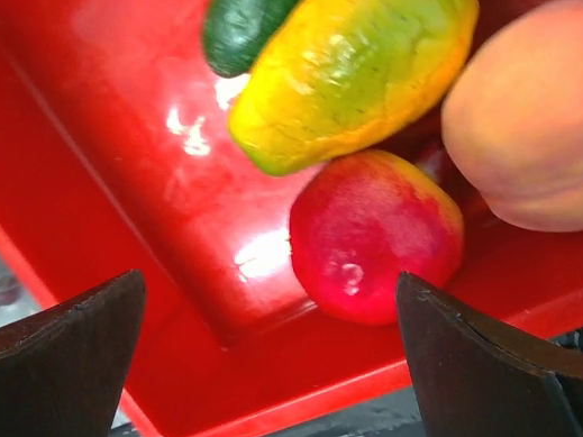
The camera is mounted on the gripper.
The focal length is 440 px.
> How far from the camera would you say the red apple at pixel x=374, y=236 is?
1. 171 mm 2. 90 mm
1
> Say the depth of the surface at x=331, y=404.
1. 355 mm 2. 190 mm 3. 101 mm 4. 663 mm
2
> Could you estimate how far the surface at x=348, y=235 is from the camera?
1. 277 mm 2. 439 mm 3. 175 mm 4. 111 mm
3
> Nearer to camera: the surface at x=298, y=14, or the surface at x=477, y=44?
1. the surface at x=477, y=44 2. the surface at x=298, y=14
2
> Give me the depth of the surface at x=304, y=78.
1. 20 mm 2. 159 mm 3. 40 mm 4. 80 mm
2
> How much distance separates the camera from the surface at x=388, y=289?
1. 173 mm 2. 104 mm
1
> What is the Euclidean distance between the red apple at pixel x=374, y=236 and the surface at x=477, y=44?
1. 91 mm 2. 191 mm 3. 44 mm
1
